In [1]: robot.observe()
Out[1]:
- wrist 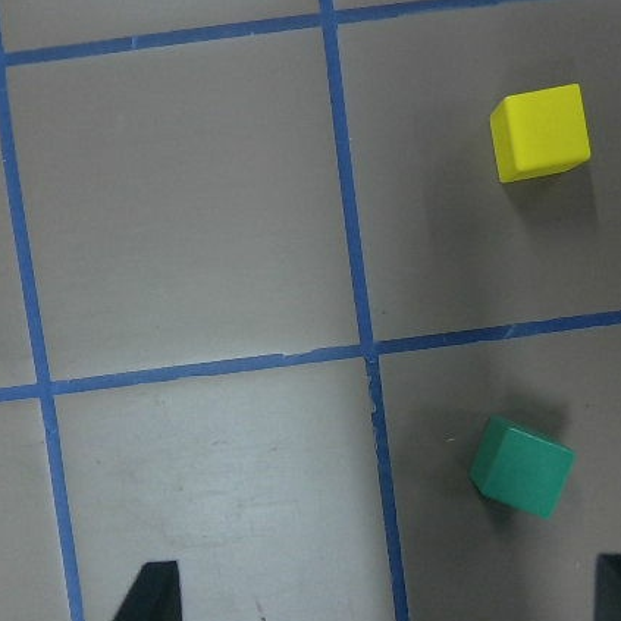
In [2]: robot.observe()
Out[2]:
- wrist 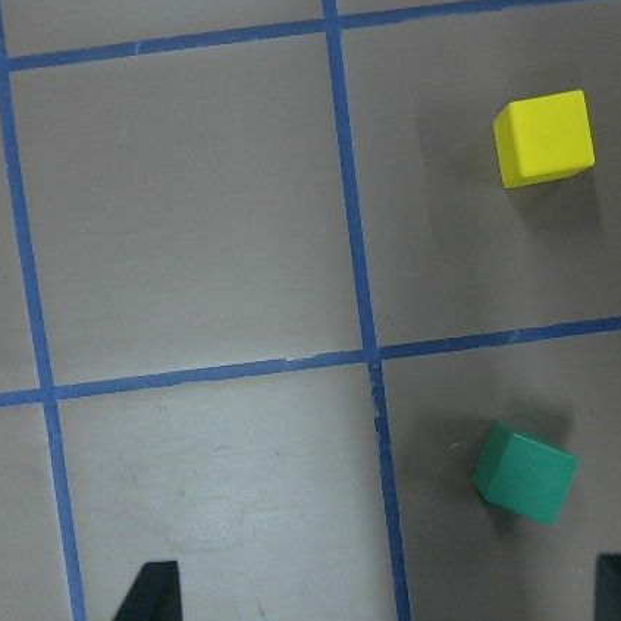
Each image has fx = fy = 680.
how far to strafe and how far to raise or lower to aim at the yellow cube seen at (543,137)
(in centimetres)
12.4 cm right, then 14.9 cm up
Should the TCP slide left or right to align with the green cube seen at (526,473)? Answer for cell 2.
right
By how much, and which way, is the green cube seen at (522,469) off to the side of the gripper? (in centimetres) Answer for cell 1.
11.3 cm right
